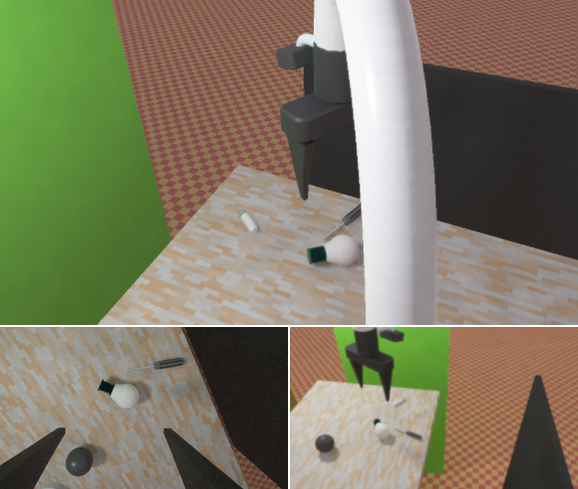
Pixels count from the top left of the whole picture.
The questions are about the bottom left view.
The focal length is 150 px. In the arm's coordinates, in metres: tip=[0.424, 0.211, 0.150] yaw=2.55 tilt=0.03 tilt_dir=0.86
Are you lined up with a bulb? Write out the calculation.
Bulb: at (121, 393)
Going straight down, the gripper lands at: (118, 395)
Offset right in the image ~ 0.004 m
Offset up in the image ~ 0.004 m
Image right, in the arm's axes = (cos(yaw), sin(yaw)) = (cos(2.55), sin(2.55)) = (-0.830, 0.558)
Image up, in the arm's axes = (-sin(yaw), cos(yaw)) = (-0.558, -0.830)
Move = offset right * image right + offset up * image up = 0.004 * (-0.830, 0.558) + 0.004 * (-0.558, -0.830) = (-0.006, -0.001) m
Goal = tip + move = (0.424, 0.211) + (-0.006, -0.001) = (0.418, 0.210) m
Length of the move = sqrt((-0.006)**2 + (-0.001)**2) = 0.006 m
Lined up (within 0.02 m)? 0.006 < 0.02, so yes
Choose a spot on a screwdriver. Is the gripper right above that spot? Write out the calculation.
Screwdriver: at (162, 364)
Going straight down, the gripper lands at: (118, 395)
Offset right in the image ~ 0.082 m
Offset up in the image ~ 0.053 m
Image right, in the arm's axes = (cos(yaw), sin(yaw)) = (cos(2.55), sin(2.55)) = (-0.830, 0.558)
Image up, in the arm's axes = (-sin(yaw), cos(yaw)) = (-0.558, -0.830)
Move = offset right * image right + offset up * image up = 0.082 * (-0.830, 0.558) + 0.053 * (-0.558, -0.830) = (-0.098, 0.002) m
Goal = tip + move = (0.424, 0.211) + (-0.098, 0.002) = (0.326, 0.213) m
Length of the move = sqrt((-0.098)**2 + 0.002**2) = 0.098 m
Lined up (within 0.02 m)? 0.098 >= 0.02, so no
